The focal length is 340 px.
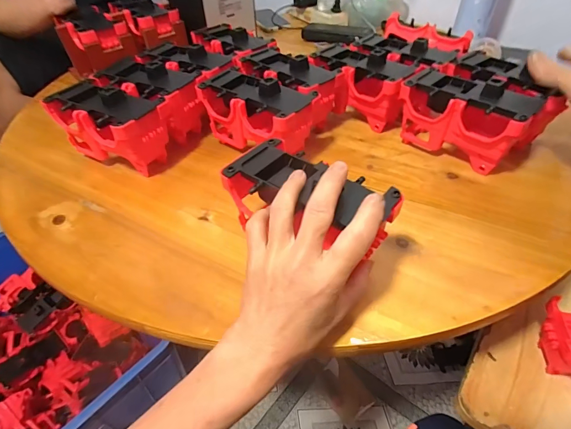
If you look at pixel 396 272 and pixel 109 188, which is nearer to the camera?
pixel 396 272

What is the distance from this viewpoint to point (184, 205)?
41.0cm

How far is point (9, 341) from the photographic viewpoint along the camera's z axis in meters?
0.852

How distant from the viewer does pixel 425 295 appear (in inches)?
12.50

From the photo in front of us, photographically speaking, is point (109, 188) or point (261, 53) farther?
point (261, 53)

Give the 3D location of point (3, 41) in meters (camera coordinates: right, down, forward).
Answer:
(-0.574, -0.352, 0.689)

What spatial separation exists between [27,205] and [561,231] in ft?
2.026

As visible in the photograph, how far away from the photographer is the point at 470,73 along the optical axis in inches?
18.38

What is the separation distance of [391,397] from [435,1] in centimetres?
103.2

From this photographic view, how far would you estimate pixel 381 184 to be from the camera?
0.428 meters

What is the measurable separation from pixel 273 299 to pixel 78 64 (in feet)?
2.122

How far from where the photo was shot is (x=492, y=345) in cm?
46.0

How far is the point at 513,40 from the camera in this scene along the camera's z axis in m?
0.774

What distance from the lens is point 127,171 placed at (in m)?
0.463

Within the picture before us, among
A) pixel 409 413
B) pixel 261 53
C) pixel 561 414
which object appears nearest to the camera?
pixel 561 414

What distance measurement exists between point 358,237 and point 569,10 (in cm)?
84.3

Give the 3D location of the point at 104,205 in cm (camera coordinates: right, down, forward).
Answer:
(-22.1, -1.0, 41.4)

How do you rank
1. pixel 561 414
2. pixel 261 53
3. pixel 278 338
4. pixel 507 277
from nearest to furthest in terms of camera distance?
1. pixel 278 338
2. pixel 507 277
3. pixel 561 414
4. pixel 261 53

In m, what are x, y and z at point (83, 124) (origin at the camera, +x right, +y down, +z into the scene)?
(-0.244, -0.109, 0.407)

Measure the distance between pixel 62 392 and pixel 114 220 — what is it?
2.197 feet

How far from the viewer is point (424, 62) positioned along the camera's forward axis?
1.567 feet

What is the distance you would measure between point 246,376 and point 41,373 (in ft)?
2.812

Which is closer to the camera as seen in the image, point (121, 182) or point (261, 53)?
point (121, 182)
